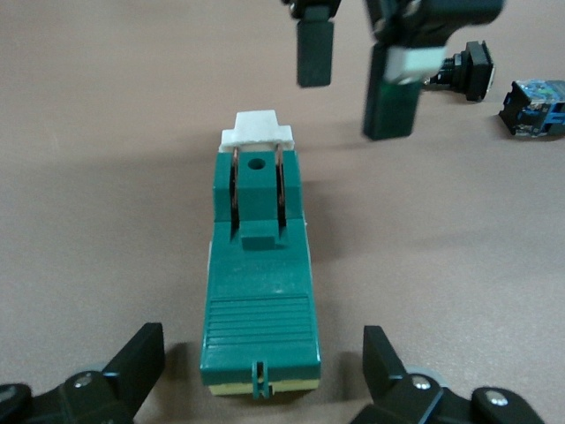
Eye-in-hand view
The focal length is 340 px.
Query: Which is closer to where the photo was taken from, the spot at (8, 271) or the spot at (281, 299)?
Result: The spot at (281, 299).
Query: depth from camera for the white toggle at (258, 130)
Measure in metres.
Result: Approximately 0.184 m.
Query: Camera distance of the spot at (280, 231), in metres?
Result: Approximately 0.160 m.
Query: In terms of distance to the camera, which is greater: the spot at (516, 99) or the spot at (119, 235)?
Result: The spot at (516, 99).
